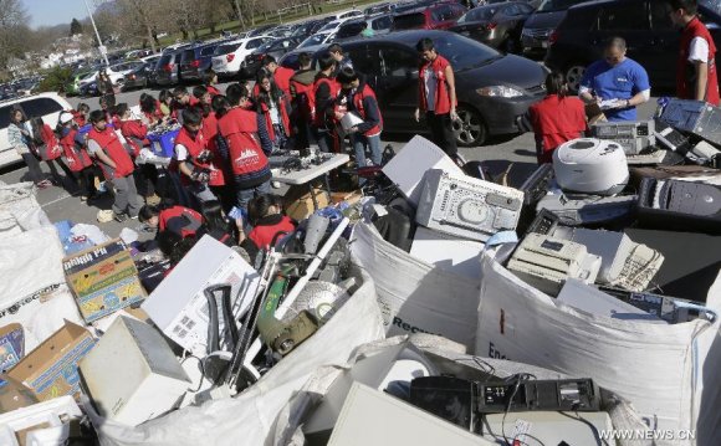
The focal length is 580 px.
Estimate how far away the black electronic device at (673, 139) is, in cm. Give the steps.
Opposite edges: (655, 130), (692, 147)
True size ≈ 28.4 cm
Apparent size = √((692 − 655)² + (147 − 130)²) = 41 px
Distance = focal length × true size ÷ apparent size = 580 × 28.4 ÷ 41 = 401.8 cm
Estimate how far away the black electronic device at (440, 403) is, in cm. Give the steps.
Opposite edges: (410, 384), (476, 414)
True size ≈ 28.0 cm
Apparent size = √((476 − 410)² + (414 − 384)²) = 72 px
Distance = focal length × true size ÷ apparent size = 580 × 28.0 ÷ 72 = 225.6 cm
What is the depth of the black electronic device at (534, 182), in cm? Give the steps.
Opposite edges: (552, 168), (523, 202)
True size ≈ 29.1 cm
Apparent size = √((552 − 523)² + (202 − 168)²) = 45 px
Distance = focal length × true size ÷ apparent size = 580 × 29.1 ÷ 45 = 375.1 cm
